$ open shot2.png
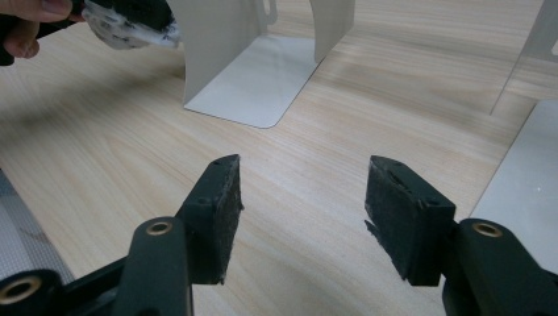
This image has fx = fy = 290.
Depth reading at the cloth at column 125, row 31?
23.1 cm
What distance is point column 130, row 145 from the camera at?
21.8 cm
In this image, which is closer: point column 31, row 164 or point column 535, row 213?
point column 535, row 213
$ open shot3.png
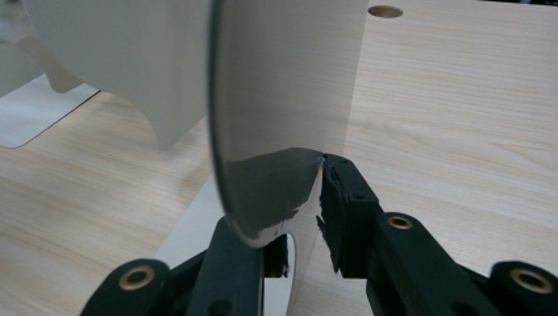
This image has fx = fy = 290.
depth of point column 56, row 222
18.3 cm
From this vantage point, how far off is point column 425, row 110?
25.4 cm
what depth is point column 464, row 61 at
31.2 cm
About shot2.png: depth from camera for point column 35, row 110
27.3 cm
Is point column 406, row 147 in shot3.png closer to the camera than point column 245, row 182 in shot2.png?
no
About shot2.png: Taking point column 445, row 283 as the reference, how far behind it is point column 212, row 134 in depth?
14.4 cm
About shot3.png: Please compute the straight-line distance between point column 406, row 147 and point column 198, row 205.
16.1 cm
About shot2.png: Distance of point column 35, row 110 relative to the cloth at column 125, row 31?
13.0 cm
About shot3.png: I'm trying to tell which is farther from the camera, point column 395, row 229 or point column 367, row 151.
point column 367, row 151
